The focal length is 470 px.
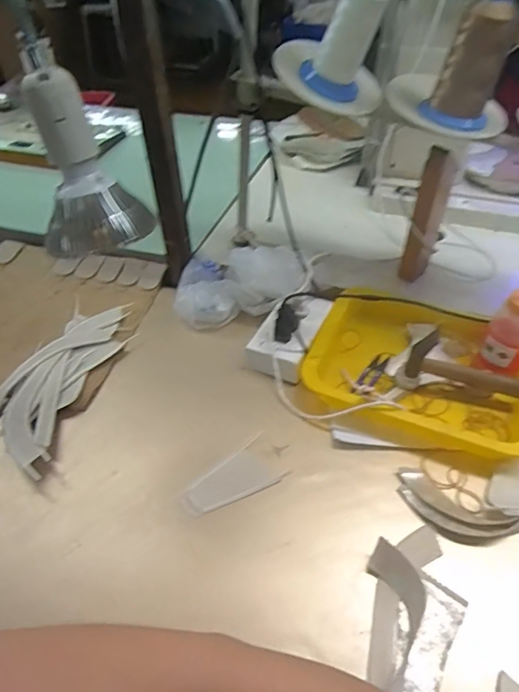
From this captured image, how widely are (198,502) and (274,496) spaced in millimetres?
77

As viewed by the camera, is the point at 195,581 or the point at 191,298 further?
the point at 191,298

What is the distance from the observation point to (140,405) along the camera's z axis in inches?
21.96

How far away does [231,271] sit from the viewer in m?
0.681

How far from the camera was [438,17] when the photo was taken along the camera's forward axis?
643 mm

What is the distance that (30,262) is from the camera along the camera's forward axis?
0.739 metres

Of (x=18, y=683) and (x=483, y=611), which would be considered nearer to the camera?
(x=18, y=683)

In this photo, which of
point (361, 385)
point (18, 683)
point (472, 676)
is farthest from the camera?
point (361, 385)

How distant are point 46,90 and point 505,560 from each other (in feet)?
1.768

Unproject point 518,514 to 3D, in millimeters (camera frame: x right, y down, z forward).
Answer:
(242, 157, 441)

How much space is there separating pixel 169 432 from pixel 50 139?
0.315 m

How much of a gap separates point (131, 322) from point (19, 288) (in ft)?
0.621

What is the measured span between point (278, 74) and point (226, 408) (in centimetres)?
38.2

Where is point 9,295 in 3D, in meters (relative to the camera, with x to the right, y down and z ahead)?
(-0.364, -0.074, 0.689)

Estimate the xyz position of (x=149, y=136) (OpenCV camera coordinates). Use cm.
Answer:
(-12.7, -24.3, 54.7)

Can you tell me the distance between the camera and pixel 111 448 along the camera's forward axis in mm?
522

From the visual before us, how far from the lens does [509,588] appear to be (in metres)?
0.418

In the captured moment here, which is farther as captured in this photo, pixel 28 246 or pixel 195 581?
pixel 28 246

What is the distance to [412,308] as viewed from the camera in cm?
62.2

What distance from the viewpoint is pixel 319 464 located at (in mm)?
502

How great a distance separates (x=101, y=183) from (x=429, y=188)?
1.242 ft

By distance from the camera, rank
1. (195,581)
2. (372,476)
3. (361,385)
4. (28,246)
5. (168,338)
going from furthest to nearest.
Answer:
(28,246) > (168,338) > (361,385) > (372,476) > (195,581)

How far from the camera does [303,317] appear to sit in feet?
1.951
